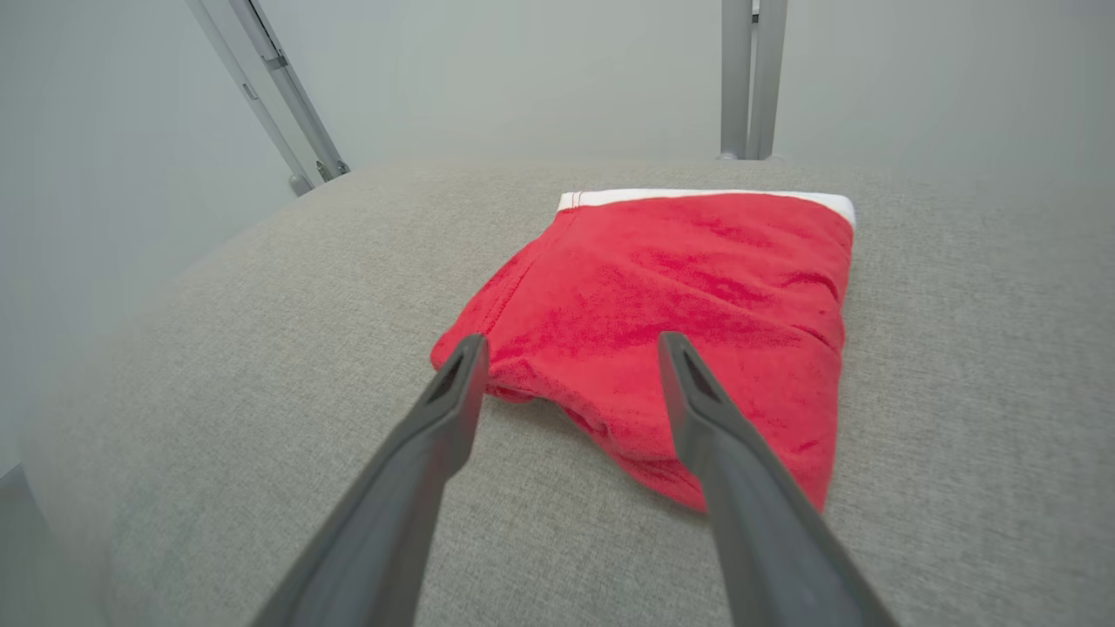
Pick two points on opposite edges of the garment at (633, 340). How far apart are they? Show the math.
Real span ≈ 16.0 cm
Endpoints: (453, 325), (840, 358)
Span in pixels = √((840 - 453)² + (358 - 325)²) = 388 px
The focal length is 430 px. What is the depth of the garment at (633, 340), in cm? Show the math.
Depth = focal length · real span / span in pixels = 430 · 16.0 / 388 = 17.7 cm
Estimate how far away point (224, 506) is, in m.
0.225
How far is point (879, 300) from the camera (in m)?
0.211
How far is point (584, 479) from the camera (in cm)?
18.0
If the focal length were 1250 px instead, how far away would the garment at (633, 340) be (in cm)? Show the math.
Depth = focal length · real span / span in pixels = 1250 · 16.0 / 388 = 51.5 cm
